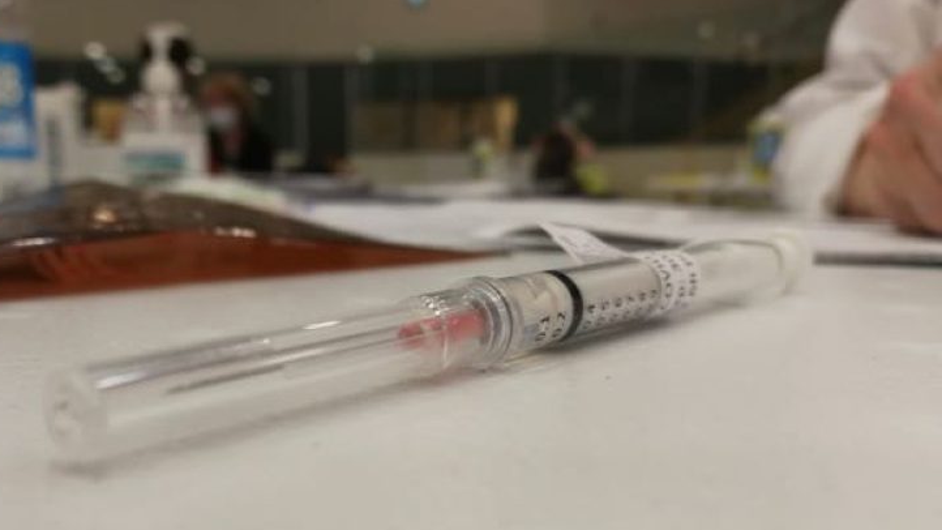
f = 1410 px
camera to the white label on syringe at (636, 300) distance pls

About 7.8 inches.

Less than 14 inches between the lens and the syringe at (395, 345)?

Yes.

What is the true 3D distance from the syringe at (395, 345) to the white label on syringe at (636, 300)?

About 1.8 inches.

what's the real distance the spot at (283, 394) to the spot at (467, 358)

About 1.0 inches.

